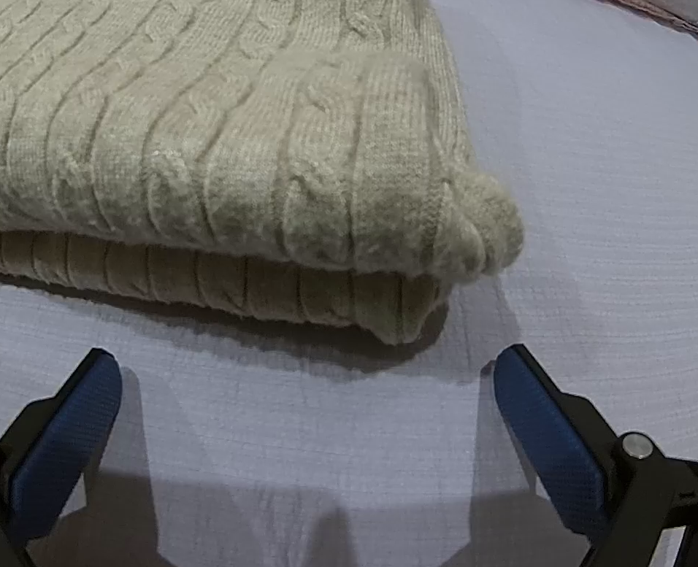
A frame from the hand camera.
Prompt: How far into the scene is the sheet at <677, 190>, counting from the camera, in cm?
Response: Approximately 16.9 cm.

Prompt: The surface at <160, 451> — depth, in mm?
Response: 107 mm or so.

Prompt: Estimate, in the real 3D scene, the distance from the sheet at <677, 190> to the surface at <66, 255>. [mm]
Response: Just about 247 mm.

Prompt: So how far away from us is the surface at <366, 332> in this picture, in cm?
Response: Estimated at 12.8 cm.

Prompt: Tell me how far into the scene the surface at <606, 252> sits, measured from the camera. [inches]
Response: About 5.8 in.

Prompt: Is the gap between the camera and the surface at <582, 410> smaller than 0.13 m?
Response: Yes

